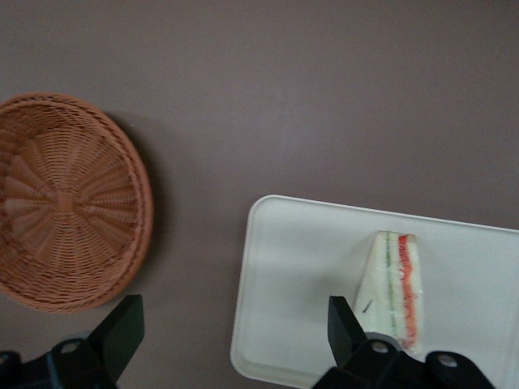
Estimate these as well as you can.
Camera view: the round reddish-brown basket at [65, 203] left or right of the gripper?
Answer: left
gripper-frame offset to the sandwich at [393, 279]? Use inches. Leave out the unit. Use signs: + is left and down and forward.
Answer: -6.4, 2.8, 7.1
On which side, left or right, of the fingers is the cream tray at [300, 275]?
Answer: right
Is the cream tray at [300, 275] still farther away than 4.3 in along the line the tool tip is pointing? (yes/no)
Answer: Yes
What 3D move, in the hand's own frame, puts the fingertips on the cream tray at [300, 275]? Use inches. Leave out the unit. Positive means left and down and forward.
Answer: -2.6, 3.8, 9.9
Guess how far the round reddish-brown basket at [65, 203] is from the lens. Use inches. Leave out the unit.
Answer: 17.8
